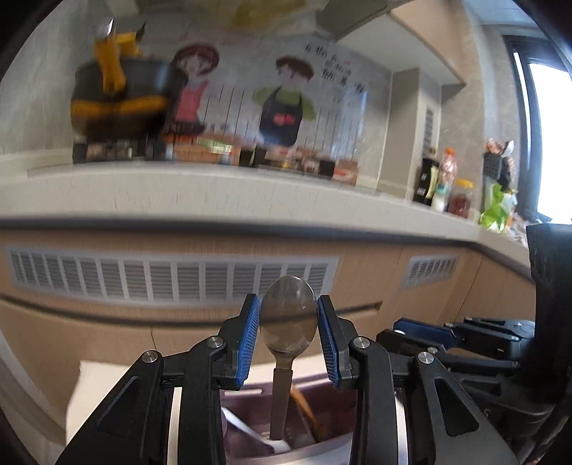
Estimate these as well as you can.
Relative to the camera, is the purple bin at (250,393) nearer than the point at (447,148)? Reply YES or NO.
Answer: YES
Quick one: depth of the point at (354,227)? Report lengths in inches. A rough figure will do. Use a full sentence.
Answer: Along the camera's viewing axis, the point at (354,227) is 12 inches out.
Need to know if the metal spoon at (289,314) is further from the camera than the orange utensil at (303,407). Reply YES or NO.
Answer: NO
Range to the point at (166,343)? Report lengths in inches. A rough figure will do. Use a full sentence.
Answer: The point at (166,343) appears at a camera distance of 11 inches.
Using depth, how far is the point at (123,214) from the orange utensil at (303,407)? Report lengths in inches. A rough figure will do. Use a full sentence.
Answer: The actual distance between the point at (123,214) and the orange utensil at (303,407) is close to 12 inches.
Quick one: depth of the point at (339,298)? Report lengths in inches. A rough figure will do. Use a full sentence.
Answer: Looking through the camera, the point at (339,298) is about 15 inches away.
